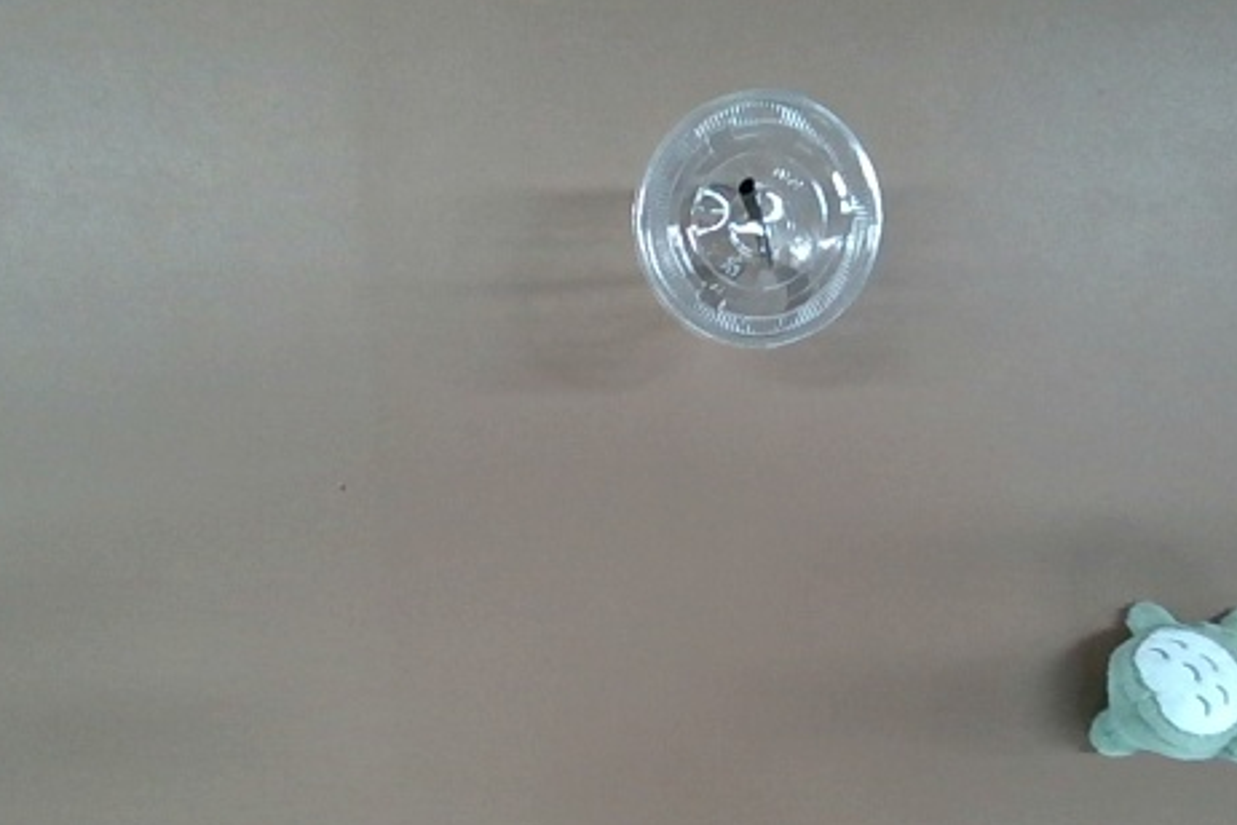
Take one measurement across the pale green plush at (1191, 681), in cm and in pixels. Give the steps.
Actual size: about 7.6 cm
Endpoints: (1186, 760), (1196, 624)
Apparent size = sqrt((1196 - 1186)^2 + (760 - 624)^2) = 136 px
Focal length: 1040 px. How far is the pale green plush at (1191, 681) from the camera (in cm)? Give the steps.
Distance from the camera = focal length * actual size / apparent size = 1040 * 7.6 / 136 = 58.1 cm
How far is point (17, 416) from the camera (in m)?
0.551
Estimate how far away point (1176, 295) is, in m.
0.570
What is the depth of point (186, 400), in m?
0.554
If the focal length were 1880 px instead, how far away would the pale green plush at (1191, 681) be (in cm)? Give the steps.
Distance from the camera = focal length * actual size / apparent size = 1880 * 7.6 / 136 = 105.1 cm
